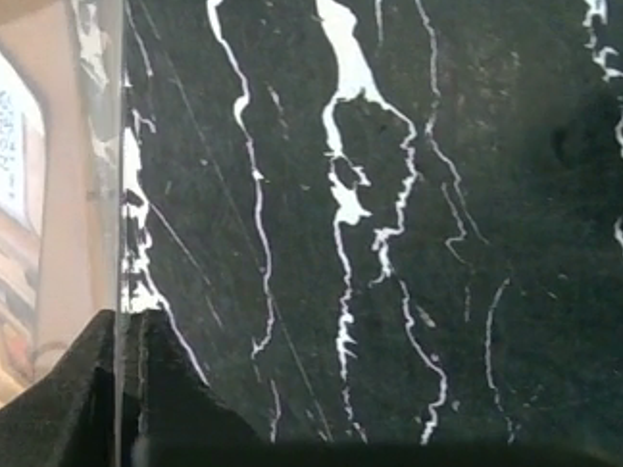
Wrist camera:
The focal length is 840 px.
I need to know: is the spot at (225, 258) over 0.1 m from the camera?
Yes.
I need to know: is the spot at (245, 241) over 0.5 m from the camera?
No.
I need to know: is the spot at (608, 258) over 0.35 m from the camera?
No.
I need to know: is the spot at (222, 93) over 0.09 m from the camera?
Yes.
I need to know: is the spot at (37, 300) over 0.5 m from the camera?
No.
